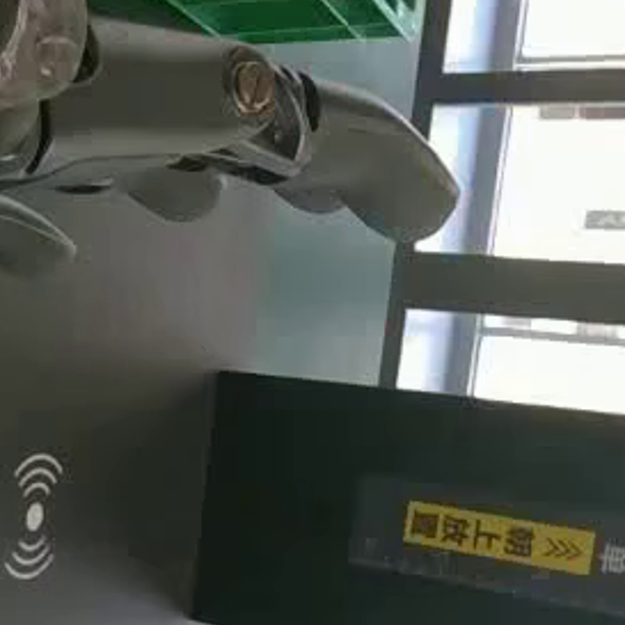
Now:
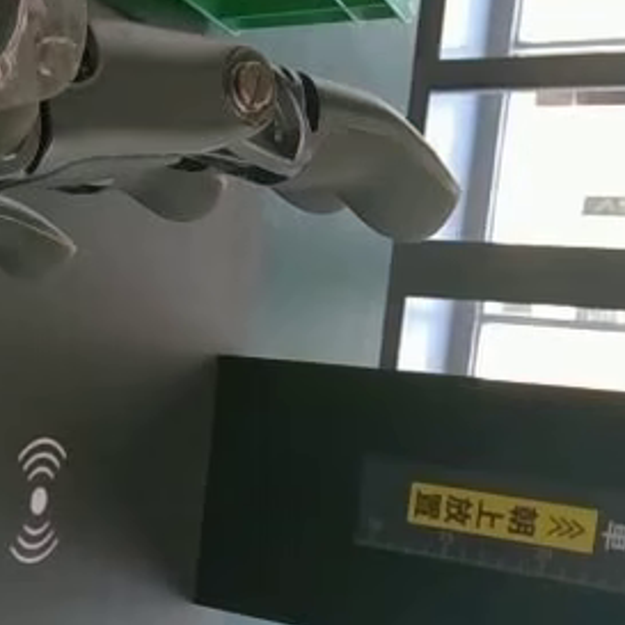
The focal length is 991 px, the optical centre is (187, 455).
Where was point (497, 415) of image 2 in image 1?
[495, 435]
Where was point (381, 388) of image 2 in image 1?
[379, 406]
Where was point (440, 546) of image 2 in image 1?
[436, 565]
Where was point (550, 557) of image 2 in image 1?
[547, 578]
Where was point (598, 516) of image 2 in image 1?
[595, 538]
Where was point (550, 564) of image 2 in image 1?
[547, 585]
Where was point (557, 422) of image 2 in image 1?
[555, 443]
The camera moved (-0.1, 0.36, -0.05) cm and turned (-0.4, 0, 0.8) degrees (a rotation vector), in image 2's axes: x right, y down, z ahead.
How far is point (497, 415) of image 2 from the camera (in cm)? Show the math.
Same point in image 1: (495, 435)
Lens distortion: small
Corrected for the turn = (495, 435) rotated by (0.4, 0, -0.8) degrees = (495, 424)
Parallax in y = 424 - 415 = 9 px, too small to triangulate
Depth by eye ≈ 44.7 cm
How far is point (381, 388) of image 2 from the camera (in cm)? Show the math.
Same point in image 1: (379, 406)
Lens distortion: small
Corrected for the turn = (379, 406) rotated by (0.4, 0, -0.8) degrees = (378, 396)
Parallax in y = 396 - 388 = 8 px, too small to triangulate
Depth by eye ≈ 47.4 cm
